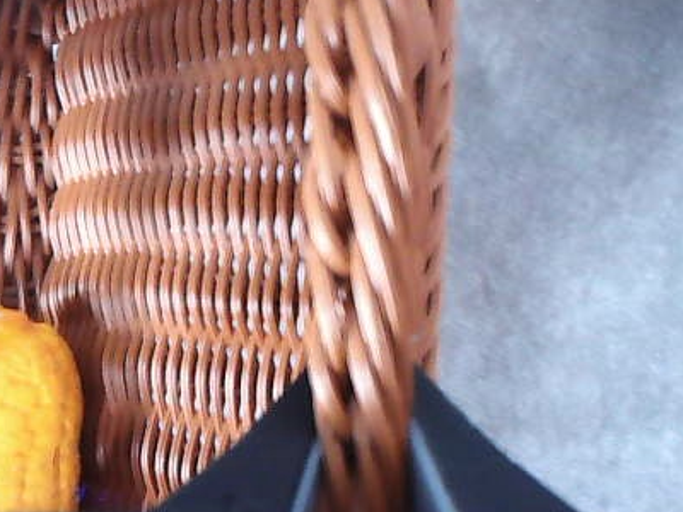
The surface at (198, 437) is how far from the camera in cm? about 20.0cm
Along the camera's viewing axis, how much farther is the surface at (625, 84) than the surface at (412, 407) in cm? about 13.8cm
Looking from the camera, how much further away is the surface at (443, 386) than the surface at (134, 495) in cm? about 7.3cm
Give the depth of the surface at (612, 316) relative to the camera. I need it in cm. about 24.5cm
Compute the depth of the surface at (253, 362) in camera coordinates. I need it in cm. about 19.0cm
